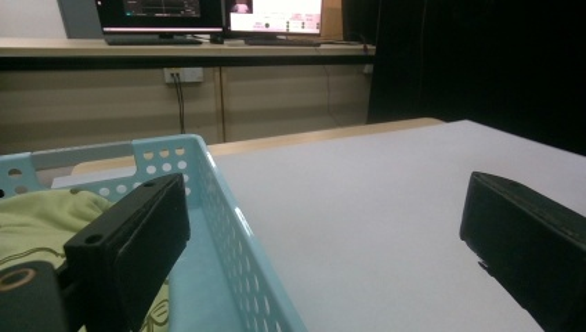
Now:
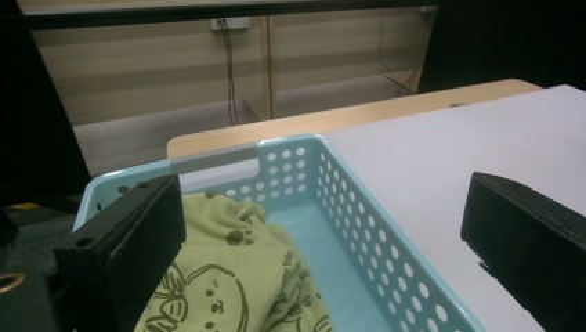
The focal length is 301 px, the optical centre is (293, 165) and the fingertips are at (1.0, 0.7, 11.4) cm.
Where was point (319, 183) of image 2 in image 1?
[200, 185]
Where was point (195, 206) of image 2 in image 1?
[55, 201]
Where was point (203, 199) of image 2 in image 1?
[67, 195]
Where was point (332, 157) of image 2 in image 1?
[203, 154]
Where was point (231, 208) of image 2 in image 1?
[99, 204]
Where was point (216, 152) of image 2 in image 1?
[85, 147]
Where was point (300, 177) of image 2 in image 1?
[182, 179]
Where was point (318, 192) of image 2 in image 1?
[201, 196]
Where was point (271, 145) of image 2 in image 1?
[147, 143]
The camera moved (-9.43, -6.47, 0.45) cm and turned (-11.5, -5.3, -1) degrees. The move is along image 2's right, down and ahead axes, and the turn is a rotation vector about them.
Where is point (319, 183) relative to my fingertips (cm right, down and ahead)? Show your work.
In image 1: (200, 185)
Lens distortion: small
Corrected for the turn = (200, 185) rotated by (11.5, 5.3, 1) degrees = (229, 123)
Parallax in x = 229 - 319 = -90 px
Pixels from centre = 229 - 293 = -64 px
Depth = (focal length · move right - pixels from centre · move ahead) / parallax = (301 · (-9.43) - (-64) · 0.45) / (-90) = (-2838.43 - (-28.8)) / (-90) = -2809.63 / (-90) = 31.2 cm
Right of the camera = (x - centre x) · depth / focal length = (319 - 293) · 31.2 / 301 = 2.7 cm
Down from the camera = (y - centre y) · depth / focal length = (183 - 165) · 31.2 / 301 = 1.9 cm
Offset = (right, down, depth) - fingertips = (2.7, 1.9, 31.2) - (1.0, 0.7, 11.4) = (1.7, 1.2, 19.8) cm
Between the fingers? no
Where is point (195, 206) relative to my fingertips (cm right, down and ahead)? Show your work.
In image 1: (55, 201)
Lens distortion: small
Corrected for the turn = (55, 201) rotated by (11.5, 5.3, 1) degrees = (98, 136)
Parallax in x = 98 - 195 = -97 px
Pixels from centre = 98 - 293 = -195 px
Depth = (focal length · move right - pixels from centre · move ahead) / parallax = (301 · (-9.43) - (-195) · 0.45) / (-97) = (-2838.43 - (-87.75)) / (-97) = -2750.68 / (-97) = 28.4 cm
Right of the camera = (x - centre x) · depth / focal length = (195 - 293) · 28.4 / 301 = -9.2 cm
Down from the camera = (y - centre y) · depth / focal length = (206 - 165) · 28.4 / 301 = 3.9 cm
Offset = (right, down, depth) - fingertips = (-9.2, 3.9, 28.4) - (1.0, 0.7, 11.4) = (-10.2, 3.2, 17.0) cm
Between the fingers? no
